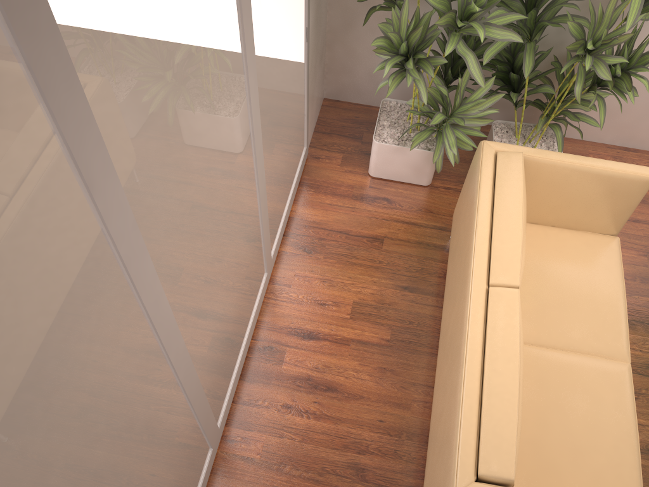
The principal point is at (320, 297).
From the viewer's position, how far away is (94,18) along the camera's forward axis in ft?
3.37

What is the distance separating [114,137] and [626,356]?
2453 millimetres

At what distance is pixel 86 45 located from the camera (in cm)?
102

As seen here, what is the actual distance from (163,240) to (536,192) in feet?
6.85

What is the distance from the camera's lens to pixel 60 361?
3.73ft

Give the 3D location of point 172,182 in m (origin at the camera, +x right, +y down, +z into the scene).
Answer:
(-0.41, -0.32, 1.54)

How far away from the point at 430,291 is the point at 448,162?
3.48 feet

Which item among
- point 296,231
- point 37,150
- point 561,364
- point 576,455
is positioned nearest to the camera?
point 37,150

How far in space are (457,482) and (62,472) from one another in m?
1.28

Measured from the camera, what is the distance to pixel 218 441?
2723mm

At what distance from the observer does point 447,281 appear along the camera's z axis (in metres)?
3.03

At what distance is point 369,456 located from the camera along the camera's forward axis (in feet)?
9.07

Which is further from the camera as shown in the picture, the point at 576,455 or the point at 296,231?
the point at 296,231

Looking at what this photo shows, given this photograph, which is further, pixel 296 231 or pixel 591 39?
pixel 296 231

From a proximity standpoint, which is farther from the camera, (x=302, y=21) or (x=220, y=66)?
(x=302, y=21)

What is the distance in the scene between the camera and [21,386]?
1.02 meters

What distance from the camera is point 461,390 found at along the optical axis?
212 cm

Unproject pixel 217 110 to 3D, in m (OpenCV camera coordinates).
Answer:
(-0.33, -0.60, 1.80)

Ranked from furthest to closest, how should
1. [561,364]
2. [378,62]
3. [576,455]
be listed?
1. [378,62]
2. [561,364]
3. [576,455]

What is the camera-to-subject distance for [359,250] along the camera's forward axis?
3.41 metres

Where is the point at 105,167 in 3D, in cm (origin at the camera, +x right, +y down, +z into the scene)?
(-44, -27, 115)

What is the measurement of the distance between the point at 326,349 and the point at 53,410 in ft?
6.56

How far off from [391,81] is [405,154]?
656 millimetres
